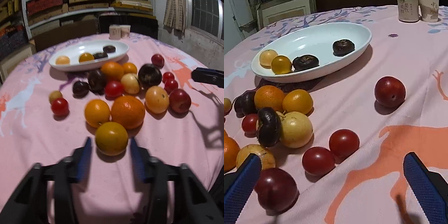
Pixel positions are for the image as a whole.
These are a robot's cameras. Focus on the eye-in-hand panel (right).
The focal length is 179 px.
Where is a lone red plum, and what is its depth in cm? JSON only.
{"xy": [390, 91], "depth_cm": 19.9}
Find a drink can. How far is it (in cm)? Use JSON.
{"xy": [408, 6], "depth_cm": 42.6}
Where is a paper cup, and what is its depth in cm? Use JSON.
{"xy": [428, 7], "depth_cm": 41.1}
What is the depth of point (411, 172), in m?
0.096
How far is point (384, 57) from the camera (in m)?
0.314
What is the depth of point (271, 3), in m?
1.440
